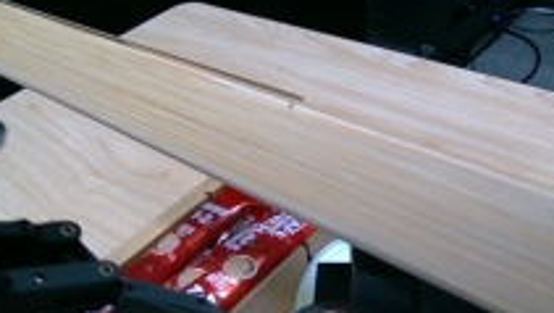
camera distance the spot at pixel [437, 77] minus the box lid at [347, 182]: 42.2cm
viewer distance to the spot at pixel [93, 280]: 20.8cm
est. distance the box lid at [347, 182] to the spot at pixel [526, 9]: 205.9cm
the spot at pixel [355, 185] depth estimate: 6.8cm
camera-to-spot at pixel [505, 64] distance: 166.1cm
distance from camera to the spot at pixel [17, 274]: 19.7cm
